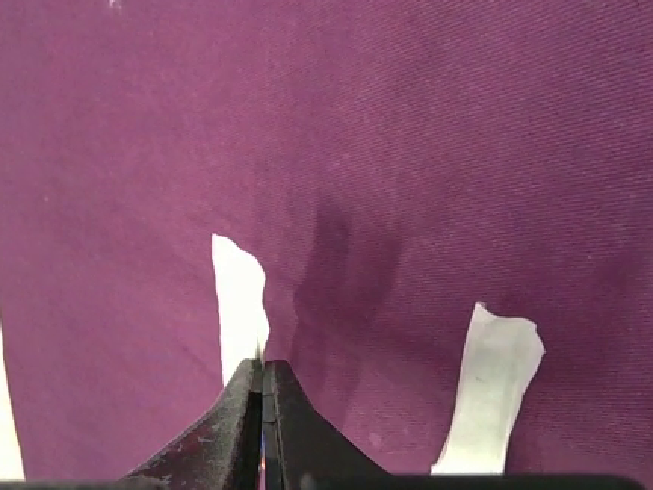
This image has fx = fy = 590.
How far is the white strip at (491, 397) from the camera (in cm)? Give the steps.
Real size: about 1.3 cm
Edges: (458, 389), (518, 405)
Apparent size = sqrt((518 - 458)^2 + (405 - 389)^2) = 62 px
Depth = focal length * real size / apparent size = 590 * 1.3 / 62 = 12.4 cm
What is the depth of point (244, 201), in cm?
16.7
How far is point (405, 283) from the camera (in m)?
0.14
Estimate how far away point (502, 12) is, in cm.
10.9
